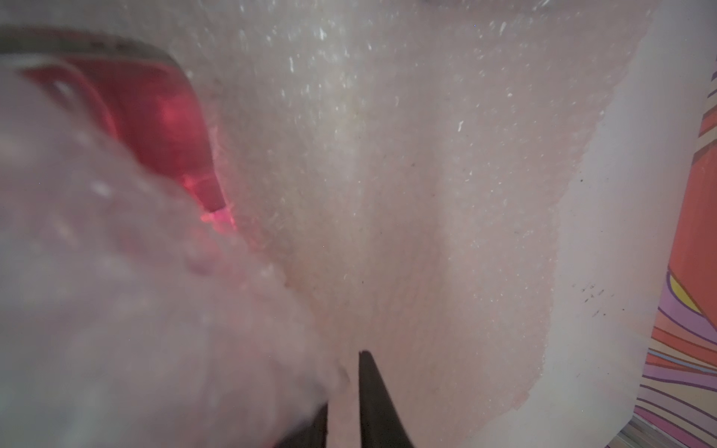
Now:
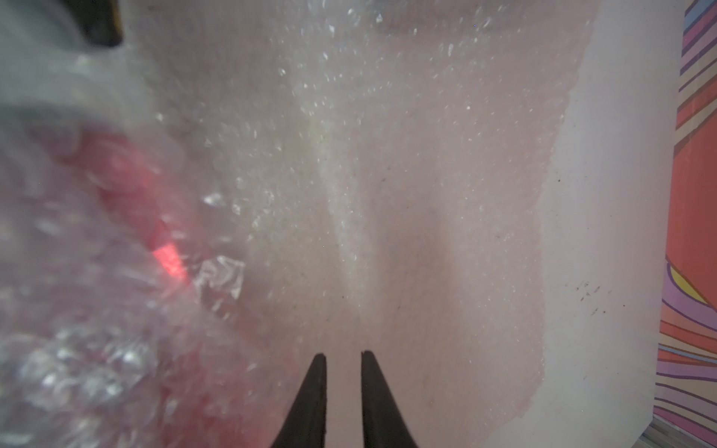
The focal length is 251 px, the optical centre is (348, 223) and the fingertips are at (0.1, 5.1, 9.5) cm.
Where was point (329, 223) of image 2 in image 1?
[356, 206]
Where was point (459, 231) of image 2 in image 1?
[481, 224]
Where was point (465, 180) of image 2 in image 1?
[493, 172]
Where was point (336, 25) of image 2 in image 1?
out of view
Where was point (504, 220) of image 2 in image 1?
[526, 217]
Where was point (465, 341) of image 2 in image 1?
[474, 334]
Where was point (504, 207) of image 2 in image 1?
[528, 203]
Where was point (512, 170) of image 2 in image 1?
[543, 165]
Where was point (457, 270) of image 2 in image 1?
[474, 263]
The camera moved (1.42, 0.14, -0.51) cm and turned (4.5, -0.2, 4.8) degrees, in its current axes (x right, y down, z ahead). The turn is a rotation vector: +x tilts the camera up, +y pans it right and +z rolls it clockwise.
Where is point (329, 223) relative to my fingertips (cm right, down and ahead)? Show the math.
Match in image 1: (356, 206)
Lens distortion: small
With the camera's turn undone = (356, 206) rotated by (-4.5, 0.2, -4.8) degrees = (356, 225)
Disparity in x = 356 - 329 = 27 px
Pixels from centre = 356 - 348 = 8 px
Depth = (focal length * move right - pixels from centre * move ahead) / disparity = (251 * 1.42 - 8 * (-0.51)) / 27 = (356.42 - (-4.08)) / 27 = 360.5 / 27 = 13.4 cm
Right of the camera = (x - centre x) * depth / focal length = (329 - 348) * 13.4 / 251 = -1.0 cm
Down from the camera = (y - centre y) * depth / focal length = (223 - 223) * 13.4 / 251 = 0.0 cm
From the fingertips = (right, down, depth) - fingertips = (-1.0, 0.0, 13.4) - (0.1, 5.1, 9.5) = (-1.1, -5.1, 3.9) cm
Between the fingers? no
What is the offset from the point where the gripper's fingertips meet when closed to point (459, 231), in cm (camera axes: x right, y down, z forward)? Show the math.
Match in image 1: (481, 224)
Lens distortion: small
With the camera's turn undone = (481, 224) rotated by (-4.5, 0.2, -4.8) degrees = (483, 233)
Disparity in x = 483 - 459 = 24 px
Pixels from centre = 483 - 348 = 135 px
Depth = (focal length * move right - pixels from centre * move ahead) / disparity = (251 * 1.42 - 135 * (-0.51)) / 24 = (356.42 - (-68.85)) / 24 = 425.27 / 24 = 17.7 cm
Right of the camera = (x - centre x) * depth / focal length = (459 - 348) * 17.7 / 251 = 7.8 cm
Down from the camera = (y - centre y) * depth / focal length = (231 - 223) * 17.7 / 251 = 0.6 cm
From the fingertips = (right, down, depth) - fingertips = (7.8, 0.6, 17.7) - (0.1, 5.1, 9.5) = (7.7, -4.5, 8.2) cm
Between the fingers? no
